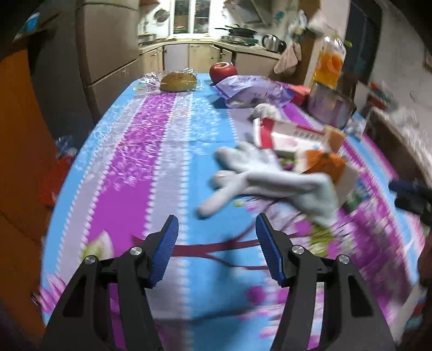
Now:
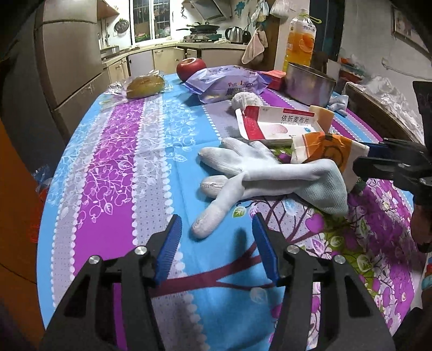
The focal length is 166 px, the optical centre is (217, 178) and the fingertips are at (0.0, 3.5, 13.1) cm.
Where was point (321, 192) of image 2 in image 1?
[313, 202]
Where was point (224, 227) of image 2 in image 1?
[224, 212]
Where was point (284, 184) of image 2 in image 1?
[281, 189]
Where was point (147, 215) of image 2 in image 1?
[164, 192]
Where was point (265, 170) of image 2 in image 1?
[266, 174]
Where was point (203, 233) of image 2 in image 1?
[206, 214]
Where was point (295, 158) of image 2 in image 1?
[295, 168]
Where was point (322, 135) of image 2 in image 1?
[321, 153]
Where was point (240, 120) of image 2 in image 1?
[256, 128]
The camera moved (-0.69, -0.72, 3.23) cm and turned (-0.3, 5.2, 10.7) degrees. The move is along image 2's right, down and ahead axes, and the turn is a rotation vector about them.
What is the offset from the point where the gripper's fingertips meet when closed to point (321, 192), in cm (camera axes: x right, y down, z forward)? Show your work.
Same point in image 1: (313, 202)
Lens distortion: too large to triangulate
Depth ≈ 13.6 cm
Right of the camera ≈ 10.0 cm
Down from the camera ≈ 1.4 cm
From the fingertips = (right, down, depth) - fingertips = (10.0, 1.4, 13.6) - (0.0, 3.5, 13.1) = (10.0, -2.1, 0.5) cm
Between the fingers? no
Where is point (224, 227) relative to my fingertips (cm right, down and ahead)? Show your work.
Same point in image 1: (224, 212)
Lens distortion: too large to triangulate
Depth ≈ 13.5 cm
Right of the camera = (x - centre x) × depth / focal length = (224 - 217) × 13.5 / 166 = 0.6 cm
Down from the camera = (y - centre y) × depth / focal length = (227 - 178) × 13.5 / 166 = 4.0 cm
From the fingertips = (right, down, depth) - fingertips = (0.6, 4.0, 13.5) - (0.0, 3.5, 13.1) = (0.6, 0.5, 0.4) cm
Between the fingers? yes
